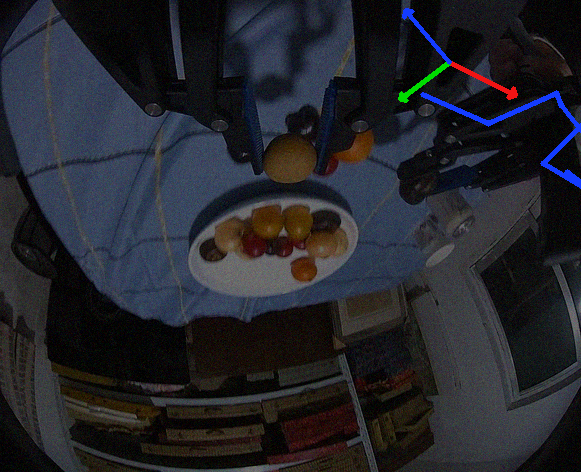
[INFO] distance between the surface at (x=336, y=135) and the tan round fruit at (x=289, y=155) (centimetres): 2.8
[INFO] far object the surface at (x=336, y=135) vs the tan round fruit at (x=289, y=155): tan round fruit at (x=289, y=155)
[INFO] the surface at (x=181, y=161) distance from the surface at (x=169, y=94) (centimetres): 16.0
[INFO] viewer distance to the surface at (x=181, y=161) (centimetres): 20.5
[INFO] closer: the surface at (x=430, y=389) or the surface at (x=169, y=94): surface at (x=169, y=94)
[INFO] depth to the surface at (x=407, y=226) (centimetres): 41.5
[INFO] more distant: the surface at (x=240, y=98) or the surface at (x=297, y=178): surface at (x=297, y=178)
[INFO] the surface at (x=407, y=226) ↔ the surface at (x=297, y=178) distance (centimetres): 38.3
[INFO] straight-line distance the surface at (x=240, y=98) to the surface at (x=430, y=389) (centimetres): 193.2
